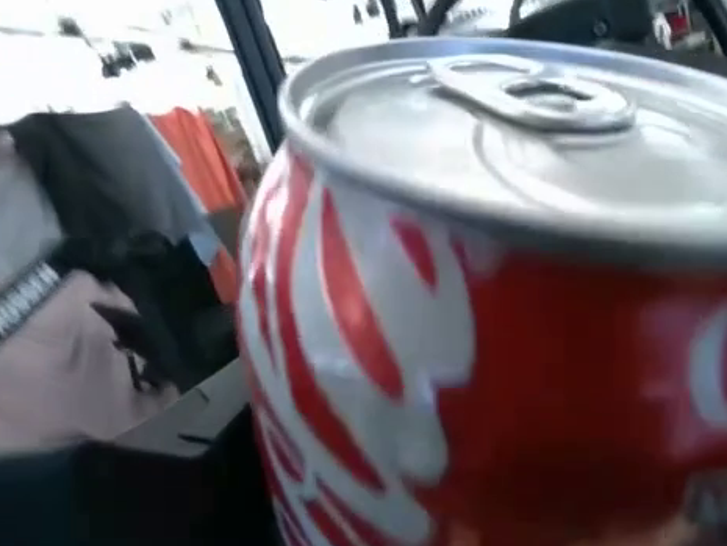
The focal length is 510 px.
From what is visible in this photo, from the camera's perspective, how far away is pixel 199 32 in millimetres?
3674

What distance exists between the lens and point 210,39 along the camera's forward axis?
3711 mm

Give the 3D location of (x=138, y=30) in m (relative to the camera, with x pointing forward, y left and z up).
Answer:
(3.502, 1.472, 1.598)

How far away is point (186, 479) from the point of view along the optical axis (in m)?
0.054

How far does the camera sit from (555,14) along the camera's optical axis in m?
0.193

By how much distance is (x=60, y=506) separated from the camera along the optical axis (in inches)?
1.54

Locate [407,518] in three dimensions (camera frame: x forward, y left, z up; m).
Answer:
(0.057, -0.005, -0.028)

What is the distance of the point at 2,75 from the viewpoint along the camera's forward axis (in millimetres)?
3087

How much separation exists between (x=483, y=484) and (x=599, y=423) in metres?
0.014

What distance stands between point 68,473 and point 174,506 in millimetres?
15

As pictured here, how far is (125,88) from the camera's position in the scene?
3.484 m

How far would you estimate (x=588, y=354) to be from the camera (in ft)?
0.164

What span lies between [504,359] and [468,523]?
0.019m

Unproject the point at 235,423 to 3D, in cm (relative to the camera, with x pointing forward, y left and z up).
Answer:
(6.7, 1.6, -1.9)

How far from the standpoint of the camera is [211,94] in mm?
3719

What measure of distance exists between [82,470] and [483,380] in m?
0.035
